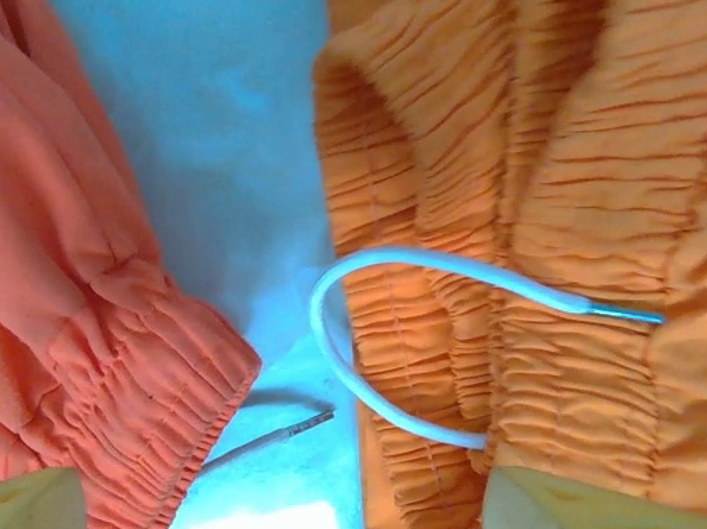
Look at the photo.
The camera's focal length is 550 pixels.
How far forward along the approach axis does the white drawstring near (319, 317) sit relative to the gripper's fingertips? 7.7 cm
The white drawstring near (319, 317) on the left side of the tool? No
